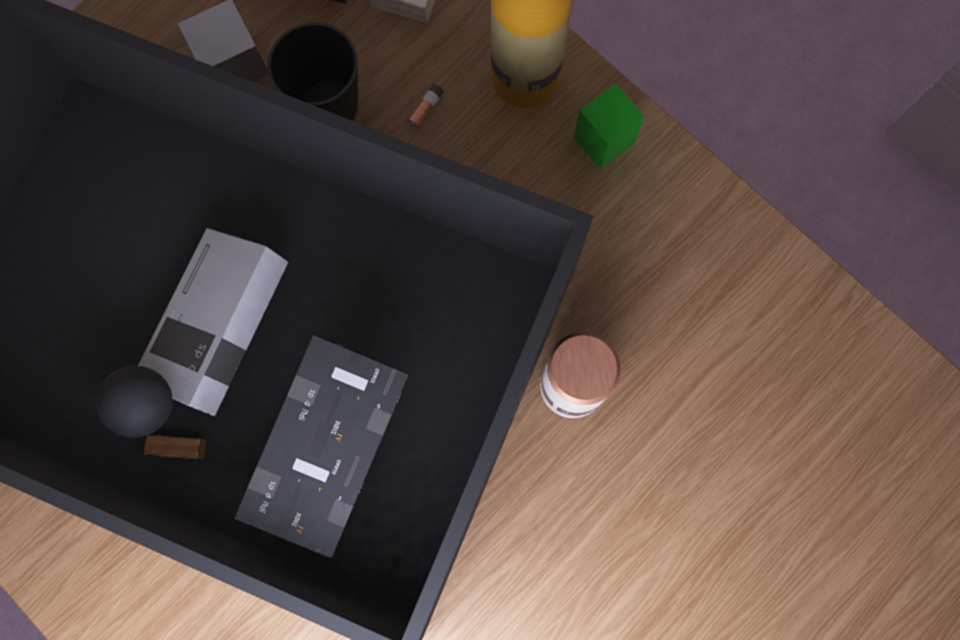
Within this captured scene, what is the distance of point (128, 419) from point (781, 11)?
159.3 cm

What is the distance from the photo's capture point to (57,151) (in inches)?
39.09

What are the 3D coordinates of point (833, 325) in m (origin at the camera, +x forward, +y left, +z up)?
(0.946, -0.364, -0.006)

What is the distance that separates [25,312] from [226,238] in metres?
0.23

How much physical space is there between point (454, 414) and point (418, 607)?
24.0cm

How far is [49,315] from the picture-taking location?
956 millimetres

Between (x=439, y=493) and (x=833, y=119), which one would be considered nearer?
(x=439, y=493)

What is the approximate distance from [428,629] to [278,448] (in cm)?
24.1

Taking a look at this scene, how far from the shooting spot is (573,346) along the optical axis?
821mm

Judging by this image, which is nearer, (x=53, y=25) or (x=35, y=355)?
(x=53, y=25)

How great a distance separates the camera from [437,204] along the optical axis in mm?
908

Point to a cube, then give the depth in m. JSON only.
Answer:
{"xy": [223, 41], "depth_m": 0.954}

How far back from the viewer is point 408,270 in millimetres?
961

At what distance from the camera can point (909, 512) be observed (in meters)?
0.91

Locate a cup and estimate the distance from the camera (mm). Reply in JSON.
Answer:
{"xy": [316, 68], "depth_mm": 982}

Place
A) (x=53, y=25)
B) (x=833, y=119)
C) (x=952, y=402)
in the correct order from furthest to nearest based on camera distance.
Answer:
(x=833, y=119)
(x=952, y=402)
(x=53, y=25)

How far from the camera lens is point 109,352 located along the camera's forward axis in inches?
37.27

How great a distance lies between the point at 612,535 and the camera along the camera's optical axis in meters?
0.91

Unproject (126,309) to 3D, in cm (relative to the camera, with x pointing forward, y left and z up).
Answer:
(95.6, 36.7, 1.1)
